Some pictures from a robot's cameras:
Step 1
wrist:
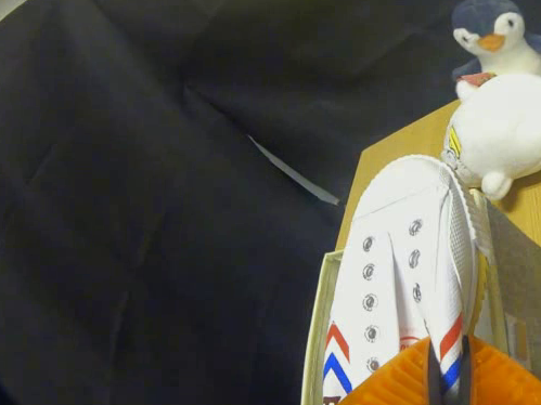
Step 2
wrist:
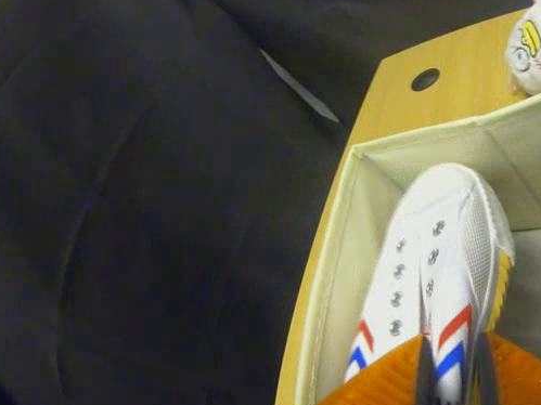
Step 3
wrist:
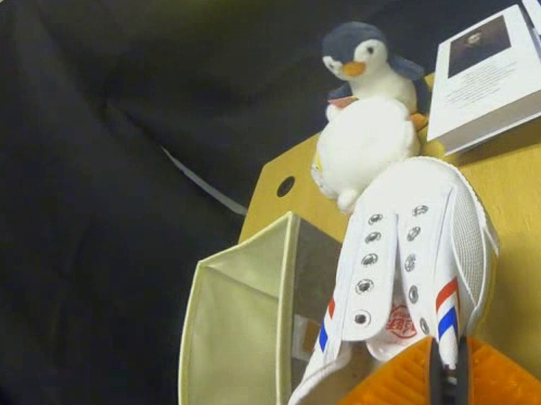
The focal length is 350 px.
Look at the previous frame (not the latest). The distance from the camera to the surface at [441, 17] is five hundred ninety-three millimetres.
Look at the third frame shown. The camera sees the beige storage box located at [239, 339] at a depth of four hundred fifteen millimetres.
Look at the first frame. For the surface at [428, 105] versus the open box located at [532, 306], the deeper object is the surface at [428, 105].
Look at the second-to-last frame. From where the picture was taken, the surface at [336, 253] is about two hundred eight millimetres away.
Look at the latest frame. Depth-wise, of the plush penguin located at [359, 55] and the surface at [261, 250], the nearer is the surface at [261, 250].
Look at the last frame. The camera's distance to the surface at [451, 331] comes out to one hundred fifteen millimetres.
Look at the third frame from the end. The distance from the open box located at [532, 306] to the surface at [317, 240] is nine hundred twenty-three millimetres.
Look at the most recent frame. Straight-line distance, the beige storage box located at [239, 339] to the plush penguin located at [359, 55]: four hundred seventy millimetres.
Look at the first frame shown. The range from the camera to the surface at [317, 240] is one thousand one hundred thirteen millimetres.
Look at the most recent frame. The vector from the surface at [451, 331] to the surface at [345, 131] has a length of four hundred four millimetres.
